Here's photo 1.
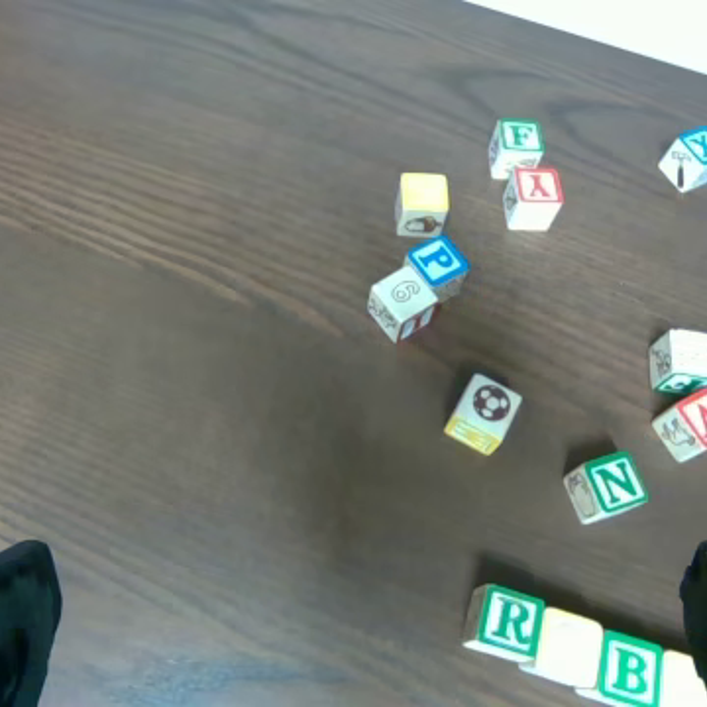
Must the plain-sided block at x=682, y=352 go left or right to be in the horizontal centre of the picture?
left

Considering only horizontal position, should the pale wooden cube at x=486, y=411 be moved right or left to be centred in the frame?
left

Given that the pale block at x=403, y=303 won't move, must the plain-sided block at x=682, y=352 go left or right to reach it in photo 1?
left

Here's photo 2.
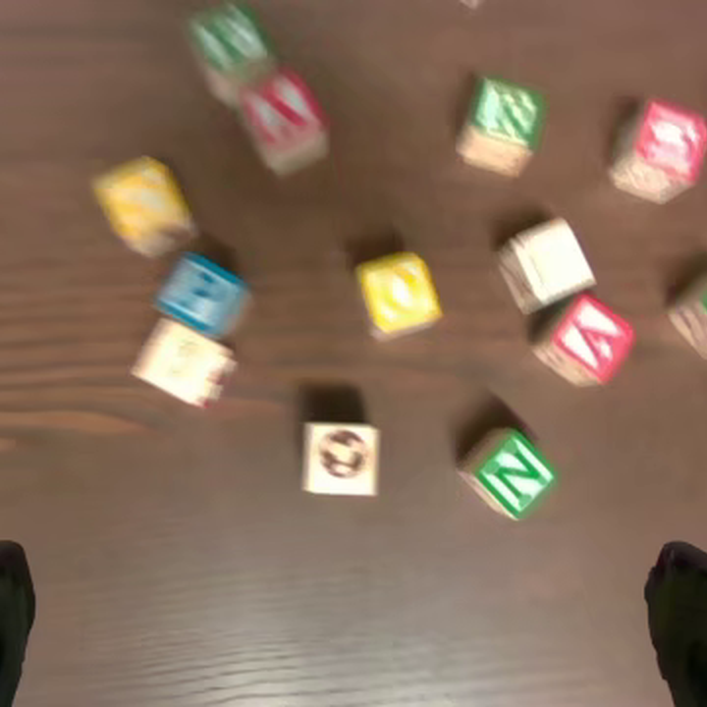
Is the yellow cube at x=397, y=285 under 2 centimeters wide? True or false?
False.

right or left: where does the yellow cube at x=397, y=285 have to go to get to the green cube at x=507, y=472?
right

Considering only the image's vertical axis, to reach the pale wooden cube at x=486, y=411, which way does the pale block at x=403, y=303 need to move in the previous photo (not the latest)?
down

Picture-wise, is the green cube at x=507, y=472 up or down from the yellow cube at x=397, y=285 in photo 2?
down

